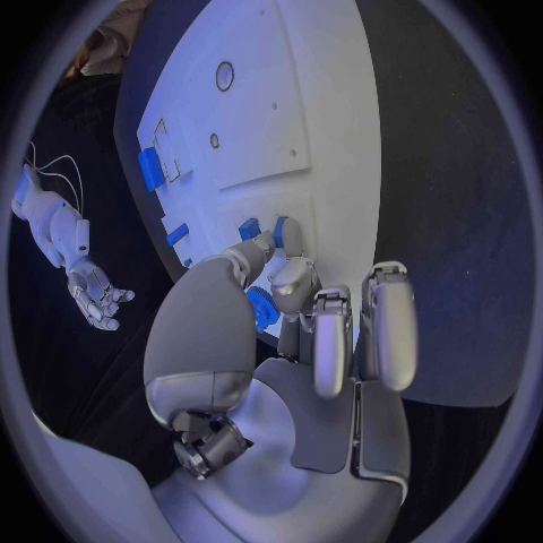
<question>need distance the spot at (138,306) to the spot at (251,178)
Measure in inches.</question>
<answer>47.8in</answer>
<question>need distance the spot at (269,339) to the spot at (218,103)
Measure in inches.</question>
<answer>13.1in</answer>
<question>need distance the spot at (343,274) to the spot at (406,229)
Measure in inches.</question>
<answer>2.5in</answer>
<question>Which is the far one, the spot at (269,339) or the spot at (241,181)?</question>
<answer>the spot at (269,339)</answer>
